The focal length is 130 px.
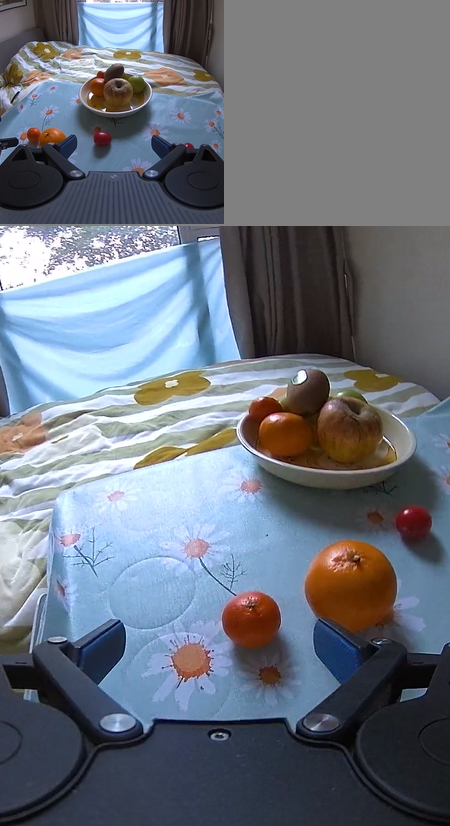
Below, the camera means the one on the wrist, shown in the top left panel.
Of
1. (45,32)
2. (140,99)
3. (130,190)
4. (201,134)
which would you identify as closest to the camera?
(130,190)

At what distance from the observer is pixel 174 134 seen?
26.2 centimetres

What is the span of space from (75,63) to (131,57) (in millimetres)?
493

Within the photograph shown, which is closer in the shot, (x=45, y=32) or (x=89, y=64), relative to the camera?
(x=89, y=64)

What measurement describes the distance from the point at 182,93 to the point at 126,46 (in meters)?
1.106

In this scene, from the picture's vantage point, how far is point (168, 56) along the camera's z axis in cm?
102.1

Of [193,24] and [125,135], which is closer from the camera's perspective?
[125,135]

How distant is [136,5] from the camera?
3.583ft

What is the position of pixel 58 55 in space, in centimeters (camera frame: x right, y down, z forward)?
(-56.8, -59.7, 118.6)

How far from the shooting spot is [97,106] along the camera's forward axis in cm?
33.3

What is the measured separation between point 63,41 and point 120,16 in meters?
0.800

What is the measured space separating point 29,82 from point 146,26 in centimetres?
139.8

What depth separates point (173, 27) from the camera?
106.8cm

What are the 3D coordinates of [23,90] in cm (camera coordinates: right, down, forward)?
(-64.6, -15.1, 76.3)

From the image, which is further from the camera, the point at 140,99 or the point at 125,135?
the point at 140,99

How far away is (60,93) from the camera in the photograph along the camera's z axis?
0.398m

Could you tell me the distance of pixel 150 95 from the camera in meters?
0.314

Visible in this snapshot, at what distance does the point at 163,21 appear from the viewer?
41.52 inches

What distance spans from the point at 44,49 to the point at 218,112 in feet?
4.839

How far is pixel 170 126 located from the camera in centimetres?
28.0

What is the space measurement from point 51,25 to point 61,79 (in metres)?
1.069

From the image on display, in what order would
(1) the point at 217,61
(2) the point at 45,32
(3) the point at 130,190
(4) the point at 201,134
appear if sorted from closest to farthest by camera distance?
1. (3) the point at 130,190
2. (4) the point at 201,134
3. (1) the point at 217,61
4. (2) the point at 45,32

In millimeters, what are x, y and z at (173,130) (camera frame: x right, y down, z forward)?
(142, 44, 271)
